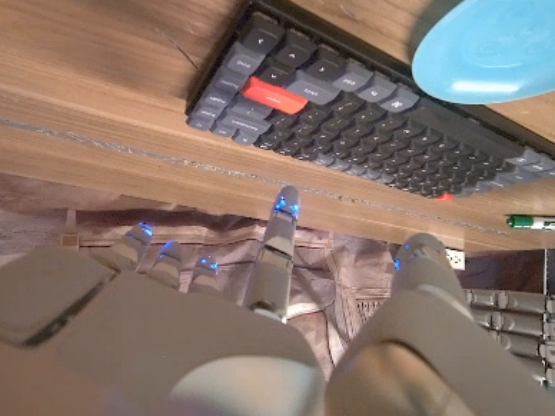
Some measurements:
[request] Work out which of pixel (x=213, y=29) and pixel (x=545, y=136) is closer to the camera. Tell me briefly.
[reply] Pixel (x=213, y=29) is closer to the camera.
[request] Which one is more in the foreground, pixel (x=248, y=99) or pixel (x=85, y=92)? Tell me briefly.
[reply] Closer: pixel (x=248, y=99)
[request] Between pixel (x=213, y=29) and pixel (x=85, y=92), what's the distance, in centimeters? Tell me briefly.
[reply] That's roughly 13.3 centimeters.
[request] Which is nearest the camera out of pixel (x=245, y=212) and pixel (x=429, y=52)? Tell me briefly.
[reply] The closer one is pixel (x=429, y=52).
